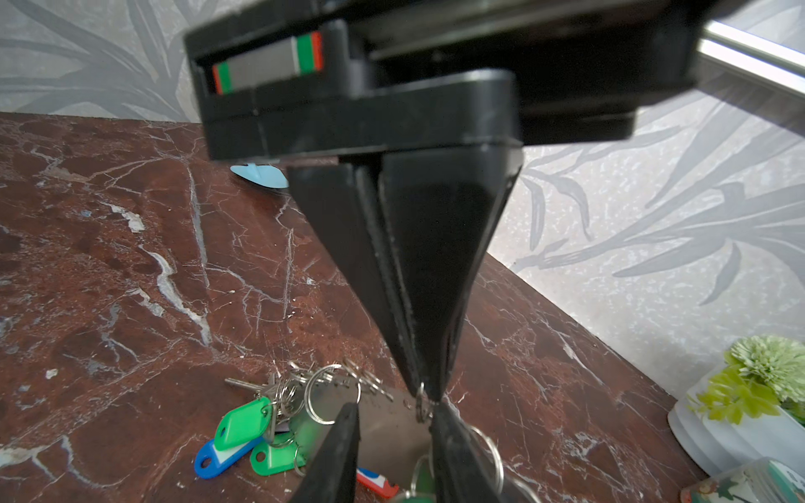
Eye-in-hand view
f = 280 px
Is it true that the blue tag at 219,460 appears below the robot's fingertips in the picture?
Yes
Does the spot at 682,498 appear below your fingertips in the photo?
Yes
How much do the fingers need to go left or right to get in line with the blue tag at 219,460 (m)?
0.105 meters to the left
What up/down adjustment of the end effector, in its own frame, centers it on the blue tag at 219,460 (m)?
0.098 meters down
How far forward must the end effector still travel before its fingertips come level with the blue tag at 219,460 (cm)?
Around 4.2 centimeters
